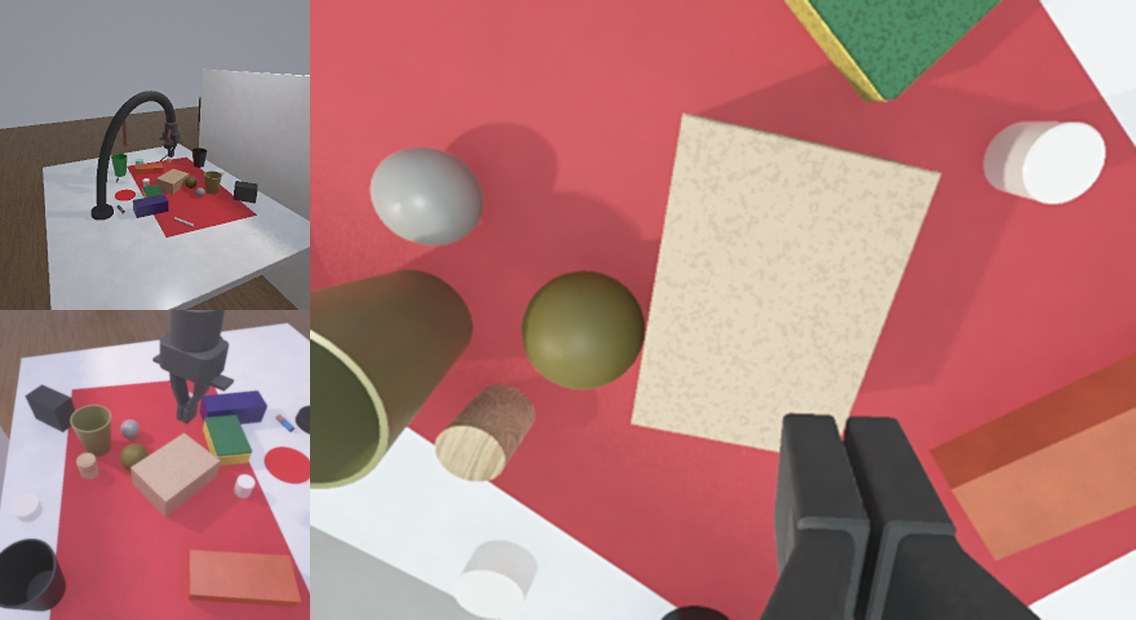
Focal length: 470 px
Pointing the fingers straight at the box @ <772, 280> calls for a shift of 0.5cm to the left and 0.4cm up.
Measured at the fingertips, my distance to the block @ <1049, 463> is 22.0cm.
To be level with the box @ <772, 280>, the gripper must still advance 10.5cm.
